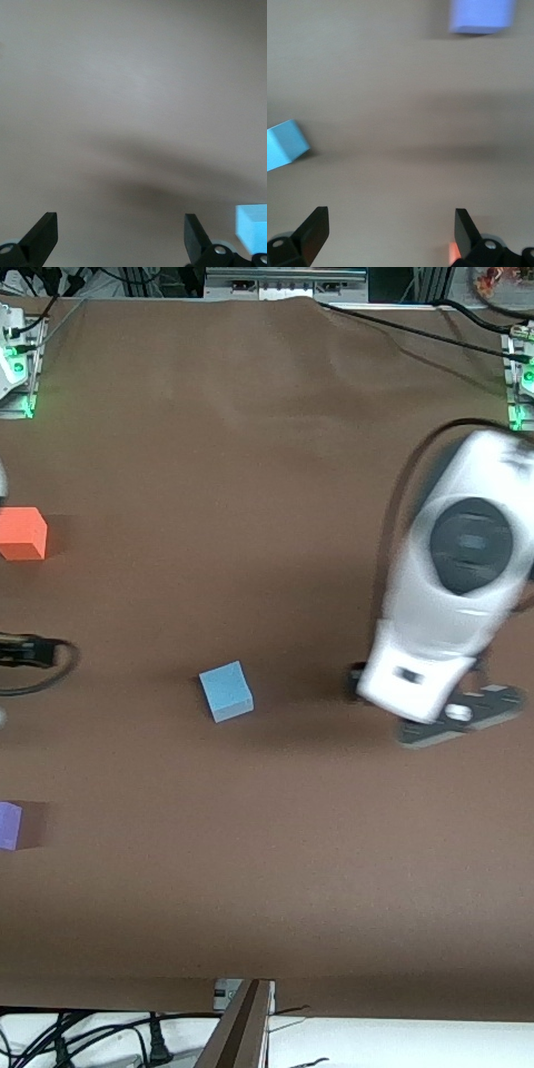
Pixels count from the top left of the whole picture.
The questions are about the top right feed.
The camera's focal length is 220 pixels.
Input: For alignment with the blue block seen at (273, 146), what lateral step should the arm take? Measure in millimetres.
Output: From here, 194 millimetres to the left.
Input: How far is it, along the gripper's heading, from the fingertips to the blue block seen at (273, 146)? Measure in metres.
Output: Roughly 0.170 metres.
